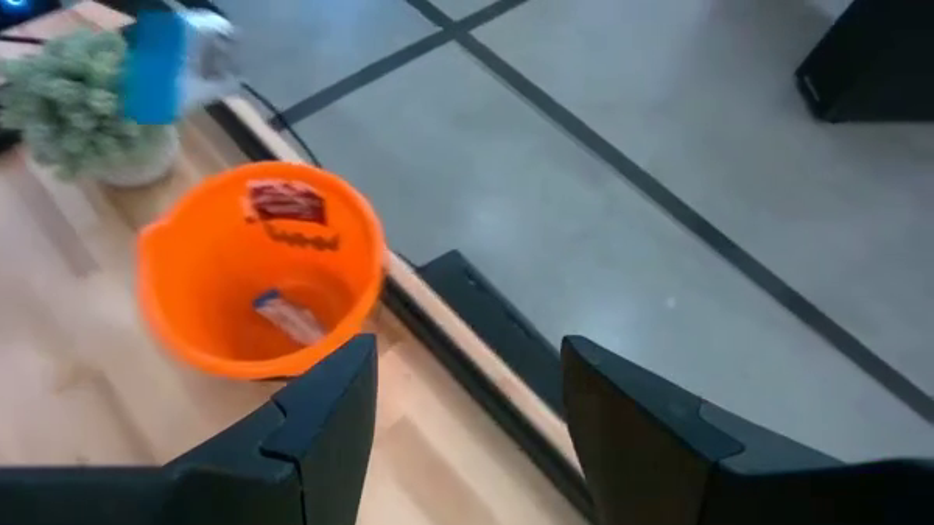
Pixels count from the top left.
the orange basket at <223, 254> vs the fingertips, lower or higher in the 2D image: Higher
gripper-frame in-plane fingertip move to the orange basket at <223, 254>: Left: 18.6 cm / down: 7.5 cm
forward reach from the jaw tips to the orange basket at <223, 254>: 30.4 cm
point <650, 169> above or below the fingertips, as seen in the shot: Above
